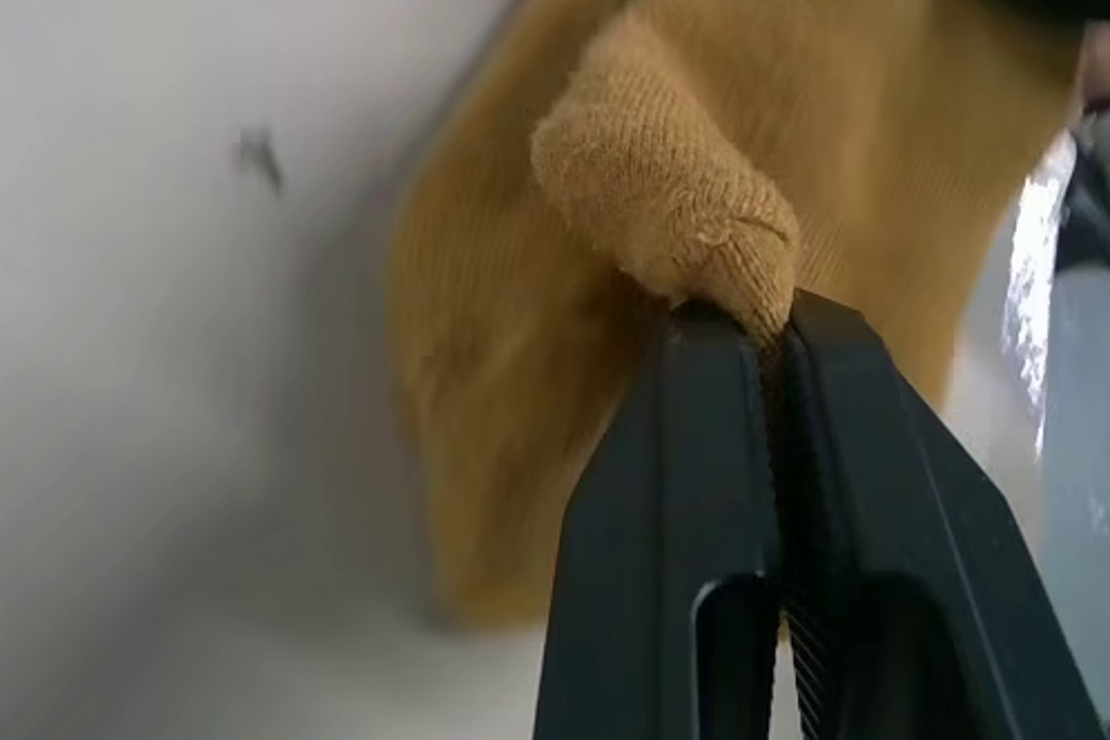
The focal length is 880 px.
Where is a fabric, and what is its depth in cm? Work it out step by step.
Location: (770, 92)
Edges: (444, 134), (950, 362)
Size in the image = sqrt((950 - 444)^2 + (362 - 134)^2) = 555 px
Actual size: about 8.5 cm
Distance = focal length * actual size / size in the image = 880 * 8.5 / 555 = 13.5 cm
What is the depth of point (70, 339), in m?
0.098
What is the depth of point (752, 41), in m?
0.133
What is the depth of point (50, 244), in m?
0.100
